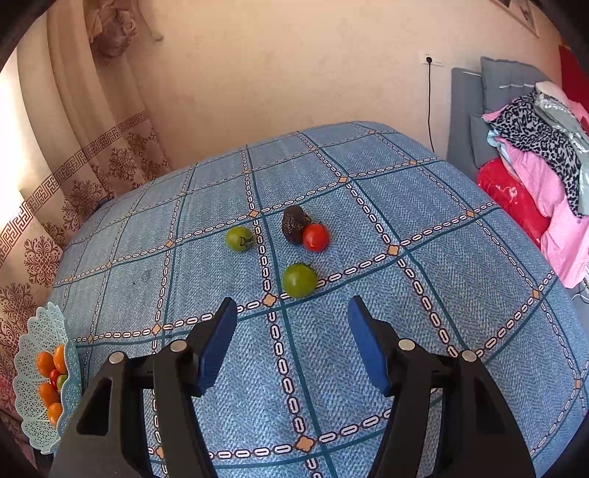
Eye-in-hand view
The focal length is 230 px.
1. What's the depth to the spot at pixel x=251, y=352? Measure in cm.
Depth: 16.9 cm.
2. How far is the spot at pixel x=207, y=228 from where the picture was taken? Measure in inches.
About 11.4 in.
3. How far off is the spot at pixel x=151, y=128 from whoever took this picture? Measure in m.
About 0.838 m from the camera.
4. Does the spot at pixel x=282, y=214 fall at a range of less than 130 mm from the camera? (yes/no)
No
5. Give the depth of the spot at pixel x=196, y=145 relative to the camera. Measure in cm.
I'd say 100.0 cm.
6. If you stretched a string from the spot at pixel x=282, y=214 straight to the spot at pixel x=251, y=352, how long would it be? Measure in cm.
approx 17.0 cm
